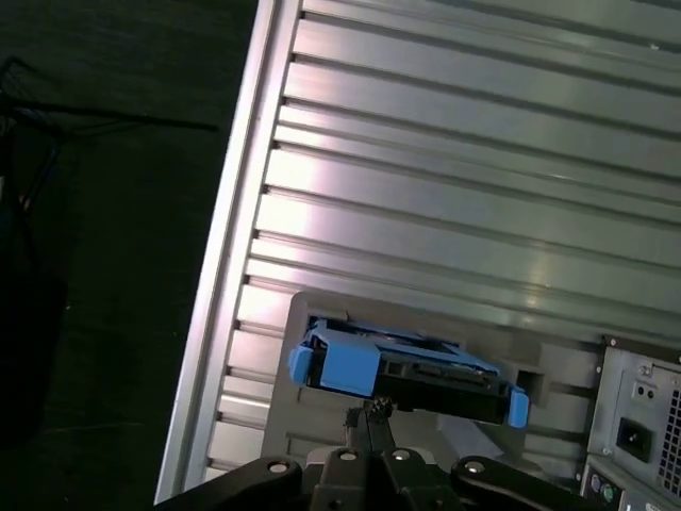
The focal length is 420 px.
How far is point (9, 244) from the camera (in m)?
1.131
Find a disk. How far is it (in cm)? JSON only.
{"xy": [404, 367], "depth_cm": 20.7}
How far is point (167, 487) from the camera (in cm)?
35.0
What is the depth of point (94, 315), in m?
1.129
